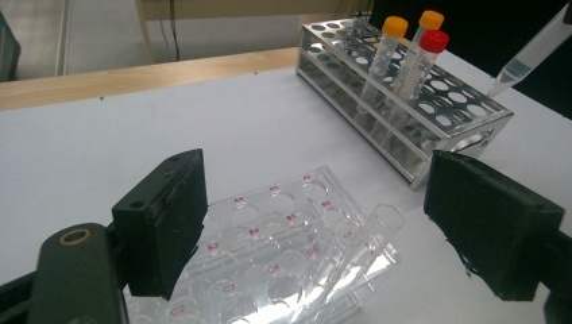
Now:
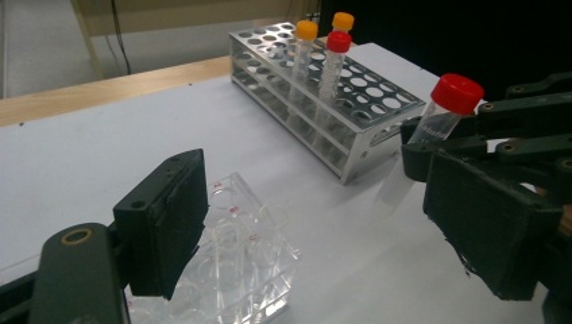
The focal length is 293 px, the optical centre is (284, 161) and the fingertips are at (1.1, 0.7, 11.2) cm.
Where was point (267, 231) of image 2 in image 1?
[364, 230]
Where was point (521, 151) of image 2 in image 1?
out of view
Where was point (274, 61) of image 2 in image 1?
[349, 56]
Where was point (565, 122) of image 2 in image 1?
out of view
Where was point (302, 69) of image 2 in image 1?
[381, 67]
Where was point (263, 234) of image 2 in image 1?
[359, 232]
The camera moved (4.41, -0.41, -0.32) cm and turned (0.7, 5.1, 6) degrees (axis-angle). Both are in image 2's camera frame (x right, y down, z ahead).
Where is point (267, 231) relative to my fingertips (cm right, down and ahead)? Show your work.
Same point in image 1: (364, 230)
Lens distortion: small
Corrected for the turn = (364, 230) rotated by (-0.7, -5.1, -6) degrees = (344, 225)
Shift in x = 344 - 267 = 77 px
Pixels from centre = 344 - 284 = 60 px
Depth = (focal length * move right - pixels from centre * move ahead) / shift = (293 * 4.41 - 60 * (-0.32)) / 77 = (1292.13 - (-19.2)) / 77 = 1311.33 / 77 = 17.0 cm
Right of the camera = (x - centre x) * depth / focal length = (267 - 284) * 17.0 / 293 = -1.0 cm
Down from the camera = (y - centre y) * depth / focal length = (231 - 161) * 17.0 / 293 = 4.1 cm
From the fingertips = (right, down, depth) - fingertips = (-1.0, 4.1, 17.0) - (1.1, 0.7, 11.2) = (-2.1, 3.4, 5.8) cm
If I closed now, would that point be between the fingertips? no
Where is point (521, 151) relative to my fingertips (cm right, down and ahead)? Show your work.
Same point in image 1: out of view, so can't triangulate
Estimated depth: about 13.0 cm
Right of the camera = (x - centre x) * depth / focal length = (521 - 284) * 13.0 / 293 = 10.5 cm
Down from the camera = (y - centre y) * depth / focal length = (151 - 161) * 13.0 / 293 = -0.4 cm
From the fingertips = (right, down, depth) - fingertips = (10.5, -0.4, 13.0) - (1.1, 0.7, 11.2) = (9.4, -1.1, 1.8) cm
If I closed now, would that point be between the fingertips? no
